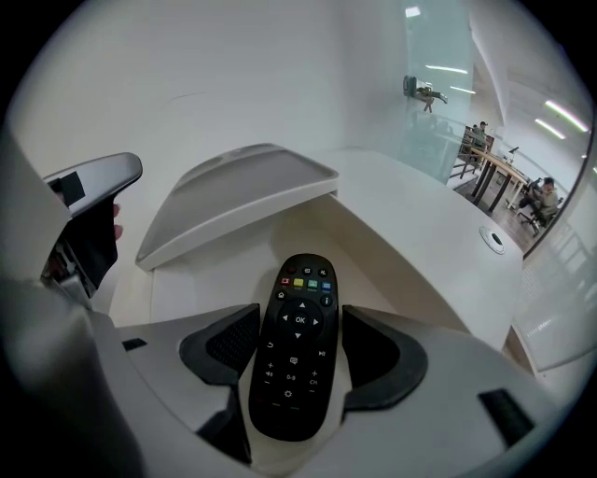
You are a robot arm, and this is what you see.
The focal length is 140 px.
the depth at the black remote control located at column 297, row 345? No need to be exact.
9 centimeters

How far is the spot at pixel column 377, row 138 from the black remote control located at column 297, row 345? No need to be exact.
70 centimeters

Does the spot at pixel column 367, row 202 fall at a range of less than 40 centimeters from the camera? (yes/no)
yes

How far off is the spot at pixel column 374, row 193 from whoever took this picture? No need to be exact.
23 centimeters

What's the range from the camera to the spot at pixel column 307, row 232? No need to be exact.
17 centimeters

